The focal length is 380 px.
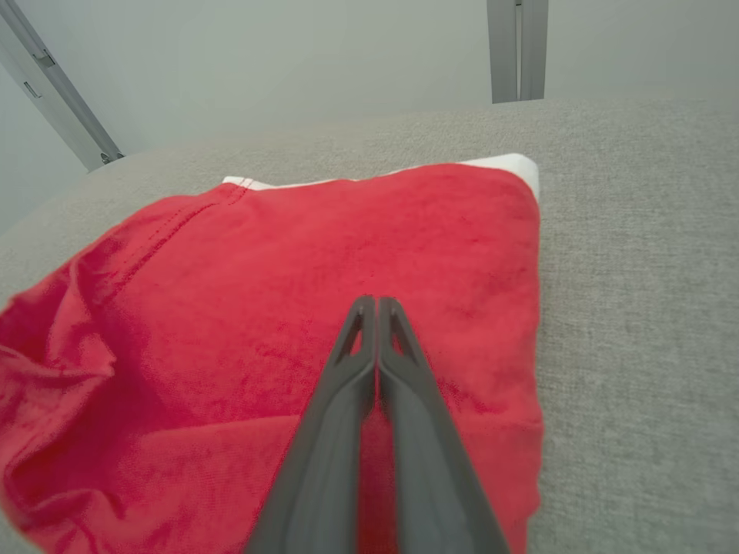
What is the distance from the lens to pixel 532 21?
0.501 meters

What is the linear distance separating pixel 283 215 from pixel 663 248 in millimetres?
154

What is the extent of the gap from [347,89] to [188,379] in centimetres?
64.6

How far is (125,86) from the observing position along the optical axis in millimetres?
822

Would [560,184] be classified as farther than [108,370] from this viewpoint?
Yes

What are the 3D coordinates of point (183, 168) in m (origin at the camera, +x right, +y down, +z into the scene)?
(-0.188, -0.110, 0.378)

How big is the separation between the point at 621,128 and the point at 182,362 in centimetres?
26.7

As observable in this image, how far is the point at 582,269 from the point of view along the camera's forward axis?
0.157 meters

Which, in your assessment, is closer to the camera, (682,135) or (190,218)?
(190,218)

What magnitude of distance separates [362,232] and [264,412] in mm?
66

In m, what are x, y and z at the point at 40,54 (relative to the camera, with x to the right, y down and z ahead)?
(-0.746, -0.506, 0.809)

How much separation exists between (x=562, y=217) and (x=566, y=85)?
1.553 ft

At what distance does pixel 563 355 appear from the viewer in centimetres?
13.4

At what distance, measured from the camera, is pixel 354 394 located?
0.249ft

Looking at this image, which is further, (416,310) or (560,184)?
(560,184)

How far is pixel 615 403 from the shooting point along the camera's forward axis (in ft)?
0.391

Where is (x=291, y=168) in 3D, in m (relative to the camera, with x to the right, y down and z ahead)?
(-0.063, -0.087, 0.302)

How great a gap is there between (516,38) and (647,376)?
0.553 meters

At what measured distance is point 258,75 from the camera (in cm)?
69.8

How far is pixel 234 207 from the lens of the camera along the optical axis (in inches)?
6.33

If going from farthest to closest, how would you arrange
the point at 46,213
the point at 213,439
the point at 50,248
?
1. the point at 46,213
2. the point at 50,248
3. the point at 213,439

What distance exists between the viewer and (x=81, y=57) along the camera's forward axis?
0.802 m

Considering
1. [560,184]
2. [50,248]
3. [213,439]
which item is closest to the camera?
[213,439]
